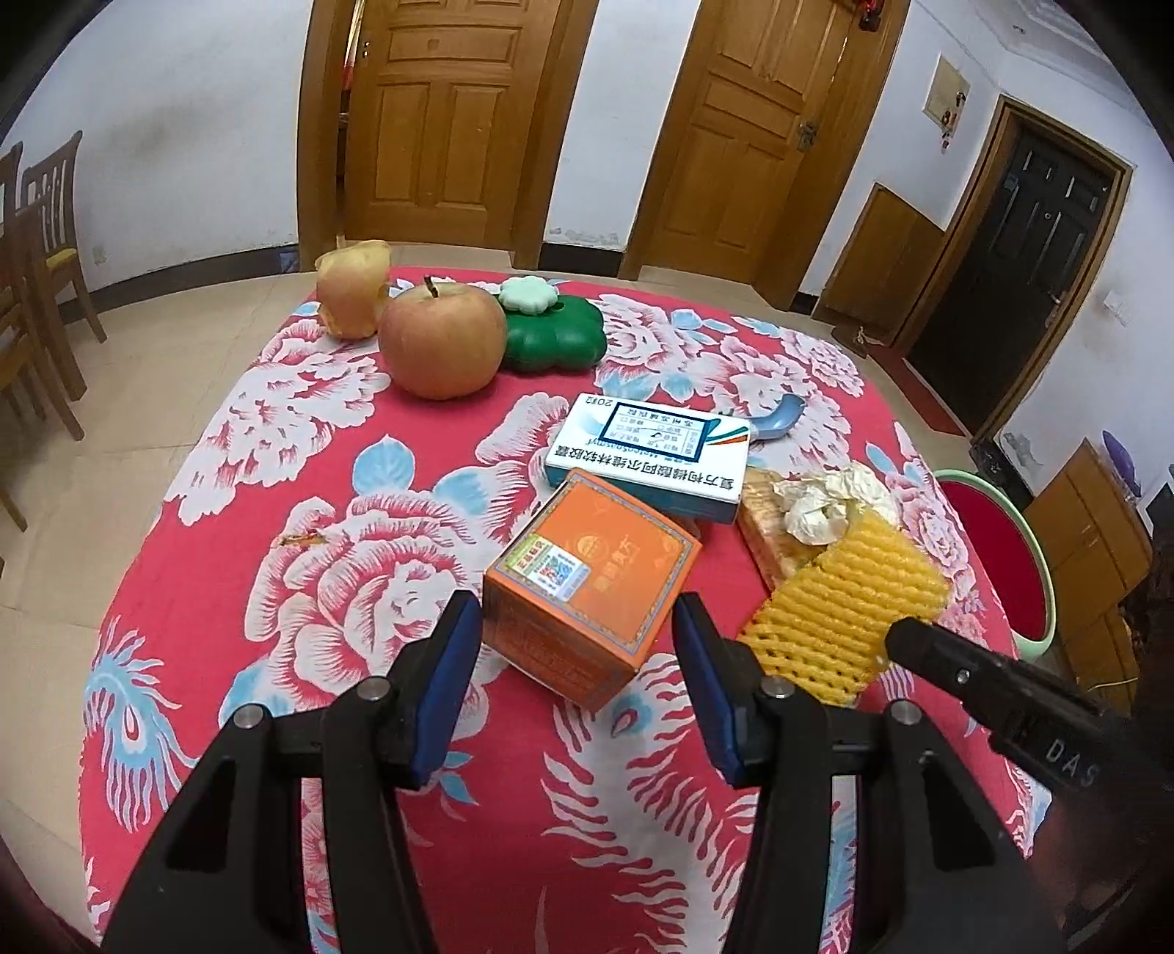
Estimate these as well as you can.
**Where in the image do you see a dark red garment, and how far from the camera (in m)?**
no dark red garment in this image

